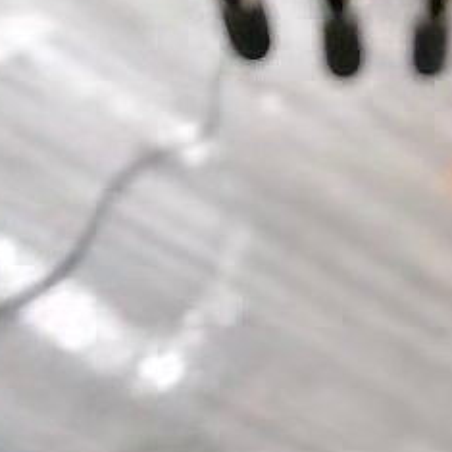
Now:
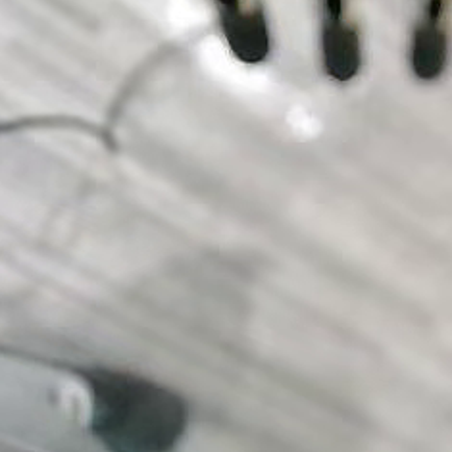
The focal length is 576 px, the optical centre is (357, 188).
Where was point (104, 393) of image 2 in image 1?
out of view
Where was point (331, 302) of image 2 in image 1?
out of view
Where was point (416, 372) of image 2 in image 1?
out of view
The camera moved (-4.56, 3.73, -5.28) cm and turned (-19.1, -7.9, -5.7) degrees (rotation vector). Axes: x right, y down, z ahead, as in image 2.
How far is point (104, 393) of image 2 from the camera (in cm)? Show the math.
Match in image 1: out of view, so can't triangulate
Depth by eye ≈ 50.1 cm
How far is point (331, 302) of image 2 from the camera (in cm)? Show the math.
Match in image 1: out of view, so can't triangulate
Depth by eye ≈ 62.7 cm
